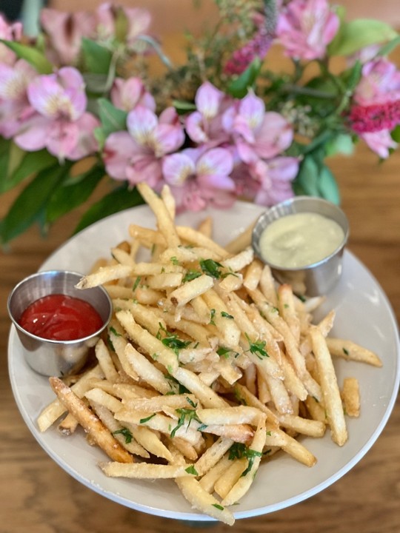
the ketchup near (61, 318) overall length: 5.0 cm
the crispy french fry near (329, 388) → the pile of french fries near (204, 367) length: 7.6 cm
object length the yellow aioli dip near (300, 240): 5.8 cm
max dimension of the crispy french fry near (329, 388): 7.1 cm
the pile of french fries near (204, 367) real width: 16.9 cm
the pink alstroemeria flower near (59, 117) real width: 6.3 cm
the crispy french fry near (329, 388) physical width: 1.0 cm
